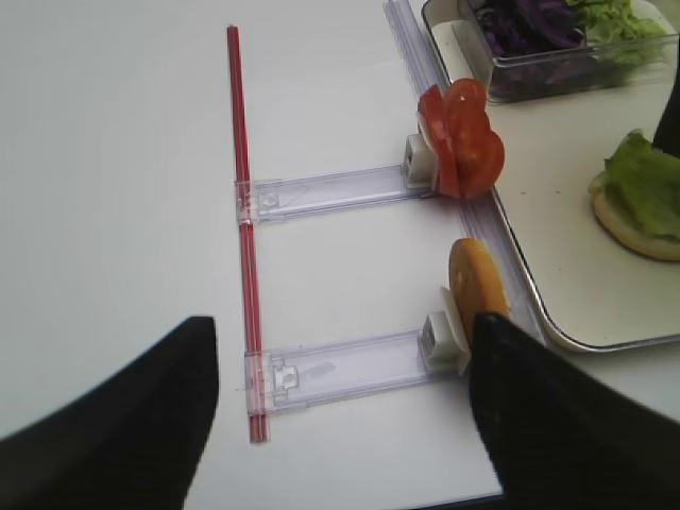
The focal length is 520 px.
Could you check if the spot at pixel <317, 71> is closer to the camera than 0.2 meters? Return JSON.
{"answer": false}
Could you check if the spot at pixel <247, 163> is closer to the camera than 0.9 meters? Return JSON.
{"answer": true}
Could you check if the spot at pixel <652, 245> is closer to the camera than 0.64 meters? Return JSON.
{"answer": true}
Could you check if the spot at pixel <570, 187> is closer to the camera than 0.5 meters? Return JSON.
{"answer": true}
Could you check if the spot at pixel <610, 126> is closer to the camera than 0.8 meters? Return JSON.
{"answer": true}
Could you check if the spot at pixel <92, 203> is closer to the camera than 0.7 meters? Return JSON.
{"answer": true}
